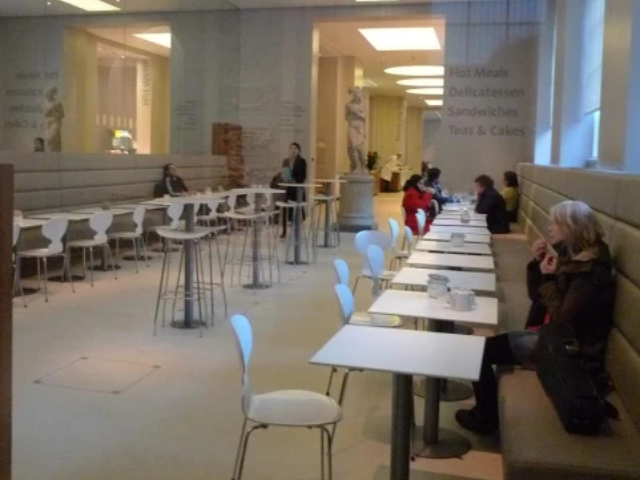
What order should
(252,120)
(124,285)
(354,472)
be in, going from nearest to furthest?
1. (354,472)
2. (124,285)
3. (252,120)

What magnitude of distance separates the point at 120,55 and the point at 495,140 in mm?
7040

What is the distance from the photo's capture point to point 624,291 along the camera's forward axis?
10.2ft

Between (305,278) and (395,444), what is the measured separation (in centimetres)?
586

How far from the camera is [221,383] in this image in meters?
4.68

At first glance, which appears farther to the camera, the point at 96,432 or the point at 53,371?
the point at 53,371

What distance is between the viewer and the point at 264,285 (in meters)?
8.13

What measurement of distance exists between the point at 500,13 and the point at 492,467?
36.2ft

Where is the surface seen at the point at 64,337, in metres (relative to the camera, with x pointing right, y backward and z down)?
(-2.01, -5.68, 0.76)

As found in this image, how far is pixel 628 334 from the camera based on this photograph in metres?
2.92

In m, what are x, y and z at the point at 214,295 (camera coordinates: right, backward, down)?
(-1.09, -7.53, 0.57)

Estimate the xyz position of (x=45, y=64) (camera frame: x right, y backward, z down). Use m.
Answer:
(-3.79, -9.82, -2.43)

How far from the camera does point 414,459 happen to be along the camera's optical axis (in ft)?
11.9

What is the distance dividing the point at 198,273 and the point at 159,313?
84 cm

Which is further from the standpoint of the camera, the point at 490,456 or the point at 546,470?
the point at 490,456

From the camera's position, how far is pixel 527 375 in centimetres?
342

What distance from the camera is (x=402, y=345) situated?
9.91 ft

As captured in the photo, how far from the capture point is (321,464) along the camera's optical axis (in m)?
3.40

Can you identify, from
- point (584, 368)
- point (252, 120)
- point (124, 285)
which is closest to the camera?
point (584, 368)

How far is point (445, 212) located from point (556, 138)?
1.76 m

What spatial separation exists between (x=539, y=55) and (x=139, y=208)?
7493 mm

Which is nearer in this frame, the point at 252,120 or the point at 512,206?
the point at 512,206

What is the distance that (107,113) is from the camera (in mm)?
11470
